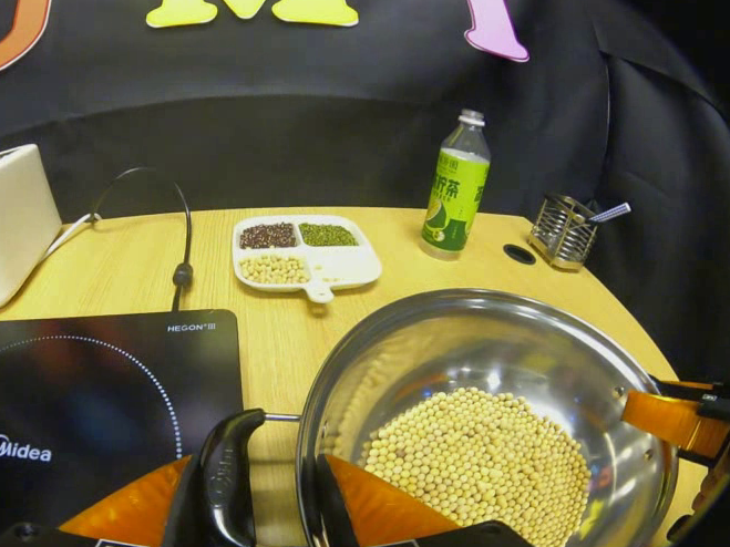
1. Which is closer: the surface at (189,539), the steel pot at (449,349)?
The surface at (189,539).
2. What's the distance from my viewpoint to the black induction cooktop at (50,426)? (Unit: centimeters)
11.7 cm.
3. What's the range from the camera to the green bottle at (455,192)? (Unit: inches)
14.5 in.
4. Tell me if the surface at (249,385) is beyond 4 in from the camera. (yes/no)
Yes.
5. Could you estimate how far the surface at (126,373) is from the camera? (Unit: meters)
0.166 m.
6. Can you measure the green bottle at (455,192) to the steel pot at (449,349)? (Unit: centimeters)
20.9 cm.
